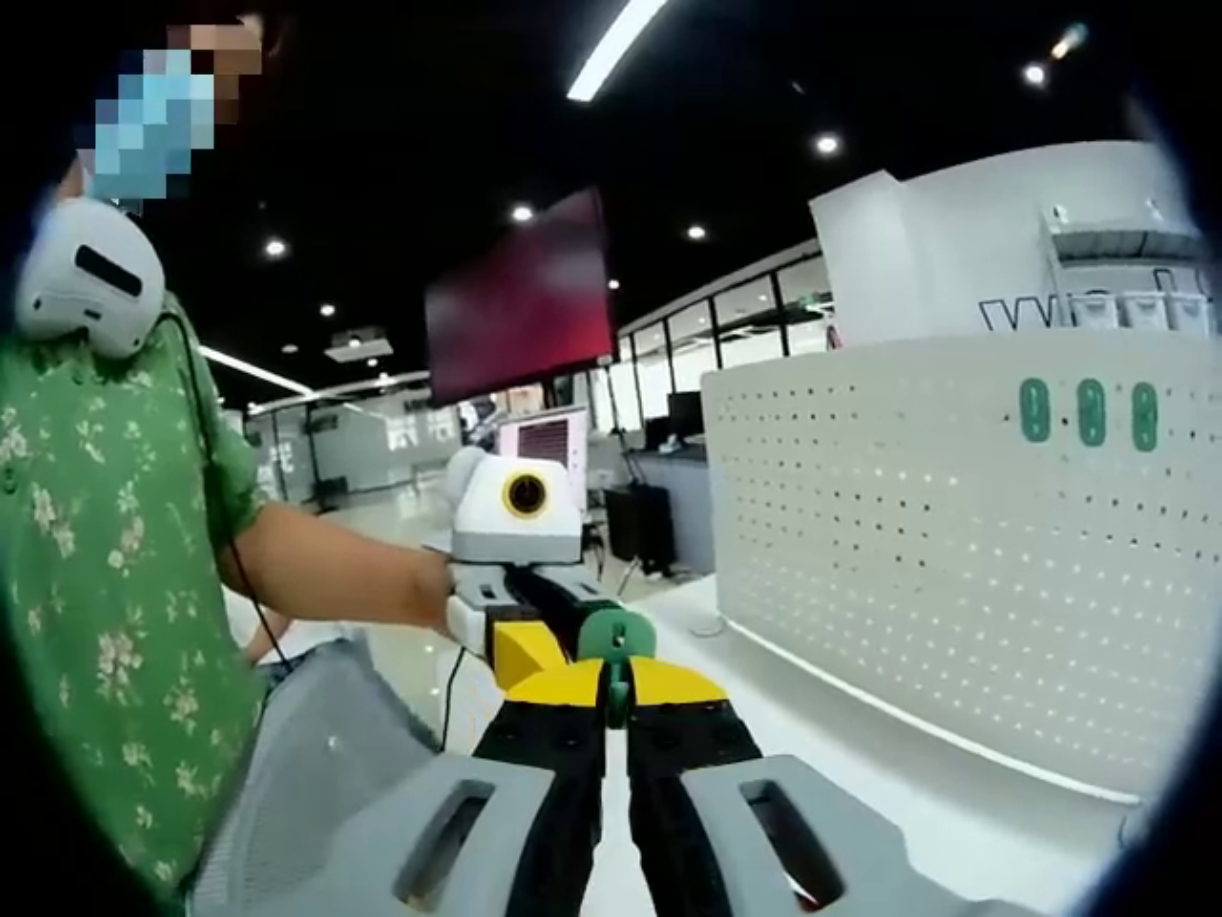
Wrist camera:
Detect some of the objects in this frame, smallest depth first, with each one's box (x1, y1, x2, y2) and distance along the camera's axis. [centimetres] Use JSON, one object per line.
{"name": "large display screen", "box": [426, 189, 615, 405], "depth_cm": 72.8}
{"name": "computer monitor", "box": [498, 407, 588, 514], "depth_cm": 89.4}
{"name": "computer monitor", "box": [668, 392, 705, 439], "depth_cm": 295.0}
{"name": "computer monitor", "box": [643, 416, 670, 453], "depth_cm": 304.7}

